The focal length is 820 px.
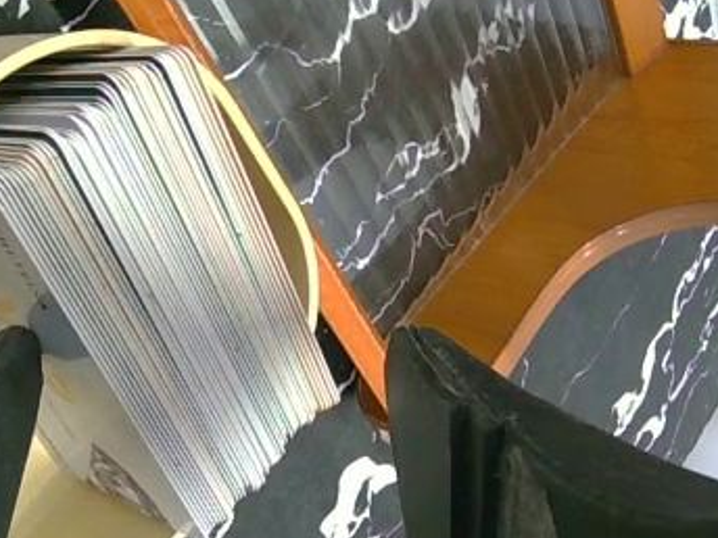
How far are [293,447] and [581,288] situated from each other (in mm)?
171

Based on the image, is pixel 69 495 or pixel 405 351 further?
pixel 69 495

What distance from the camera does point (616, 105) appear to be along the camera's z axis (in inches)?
12.46

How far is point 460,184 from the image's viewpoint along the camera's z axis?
0.291m

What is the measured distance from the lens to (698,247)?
0.459m

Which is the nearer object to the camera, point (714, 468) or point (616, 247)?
point (616, 247)

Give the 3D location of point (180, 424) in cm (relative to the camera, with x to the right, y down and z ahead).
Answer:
(-3.3, 2.9, 14.9)

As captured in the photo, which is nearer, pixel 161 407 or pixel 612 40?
pixel 161 407

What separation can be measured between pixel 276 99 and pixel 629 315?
0.257 metres

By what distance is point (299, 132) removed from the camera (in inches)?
9.08

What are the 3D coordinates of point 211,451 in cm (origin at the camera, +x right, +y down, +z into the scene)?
(-2.8, 3.5, 15.5)

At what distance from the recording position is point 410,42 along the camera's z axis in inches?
10.08

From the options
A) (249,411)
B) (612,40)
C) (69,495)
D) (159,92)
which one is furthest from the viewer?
(612,40)

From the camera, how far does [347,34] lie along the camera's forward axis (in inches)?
9.30

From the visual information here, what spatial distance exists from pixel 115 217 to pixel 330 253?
4.27 inches

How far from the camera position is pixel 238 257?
15.1 centimetres

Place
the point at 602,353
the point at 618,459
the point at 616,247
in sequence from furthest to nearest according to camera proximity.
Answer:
the point at 602,353 > the point at 616,247 > the point at 618,459

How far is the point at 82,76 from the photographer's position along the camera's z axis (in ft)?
0.434

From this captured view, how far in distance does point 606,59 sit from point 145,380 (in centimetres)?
25.3

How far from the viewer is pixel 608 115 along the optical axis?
1.034 ft

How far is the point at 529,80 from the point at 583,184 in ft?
0.143

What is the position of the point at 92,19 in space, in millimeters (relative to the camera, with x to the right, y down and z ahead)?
(-60, -56, 178)

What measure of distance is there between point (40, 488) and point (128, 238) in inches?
3.54
